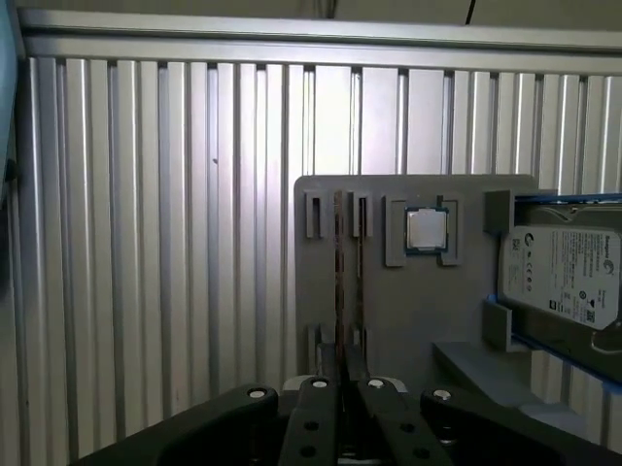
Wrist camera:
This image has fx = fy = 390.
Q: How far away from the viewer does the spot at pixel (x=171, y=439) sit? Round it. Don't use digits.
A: Eight centimetres.
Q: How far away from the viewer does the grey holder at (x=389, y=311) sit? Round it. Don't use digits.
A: Thirty-two centimetres.
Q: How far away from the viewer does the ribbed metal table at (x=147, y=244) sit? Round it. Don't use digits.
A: Thirty-one centimetres.
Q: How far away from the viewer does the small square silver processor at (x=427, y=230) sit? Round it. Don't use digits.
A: Thirty-one centimetres.
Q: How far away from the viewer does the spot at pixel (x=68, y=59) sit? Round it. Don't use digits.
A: Thirty centimetres.
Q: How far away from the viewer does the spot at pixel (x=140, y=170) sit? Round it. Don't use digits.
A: Thirty-one centimetres.
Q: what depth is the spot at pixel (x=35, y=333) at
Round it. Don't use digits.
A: Thirty-one centimetres.
